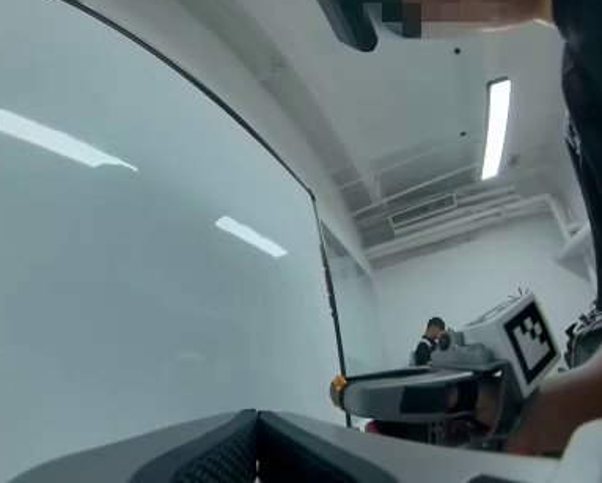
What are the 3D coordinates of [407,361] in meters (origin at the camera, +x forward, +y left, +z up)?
(3.114, -1.629, -1.666)

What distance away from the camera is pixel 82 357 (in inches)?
3.91

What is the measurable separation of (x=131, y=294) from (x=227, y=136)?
0.317m

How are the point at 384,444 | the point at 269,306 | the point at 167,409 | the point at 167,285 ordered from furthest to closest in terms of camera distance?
1. the point at 269,306
2. the point at 167,285
3. the point at 167,409
4. the point at 384,444

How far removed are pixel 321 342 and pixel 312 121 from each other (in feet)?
8.693

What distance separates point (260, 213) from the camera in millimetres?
377

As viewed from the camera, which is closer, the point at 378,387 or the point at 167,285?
the point at 378,387

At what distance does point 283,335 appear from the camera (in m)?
0.309

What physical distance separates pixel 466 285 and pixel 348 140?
273.8 cm

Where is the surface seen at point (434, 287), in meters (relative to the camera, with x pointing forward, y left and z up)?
(3.557, -2.122, -0.639)

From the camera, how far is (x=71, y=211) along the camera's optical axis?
13.0 cm

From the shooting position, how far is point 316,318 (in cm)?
42.2

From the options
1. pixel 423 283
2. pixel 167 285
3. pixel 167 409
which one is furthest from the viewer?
pixel 423 283

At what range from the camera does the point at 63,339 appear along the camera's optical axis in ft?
0.309

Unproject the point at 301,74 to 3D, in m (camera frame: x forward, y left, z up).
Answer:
(2.045, -0.045, 1.520)

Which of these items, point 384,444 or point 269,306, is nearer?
point 384,444

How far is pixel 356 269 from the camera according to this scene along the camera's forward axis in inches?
111.50

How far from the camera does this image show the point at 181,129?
283 mm

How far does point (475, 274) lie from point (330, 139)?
2.938m

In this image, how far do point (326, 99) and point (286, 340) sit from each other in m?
2.518

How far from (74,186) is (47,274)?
0.250 ft

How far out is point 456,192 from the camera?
131.11 inches

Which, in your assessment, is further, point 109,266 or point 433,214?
point 433,214
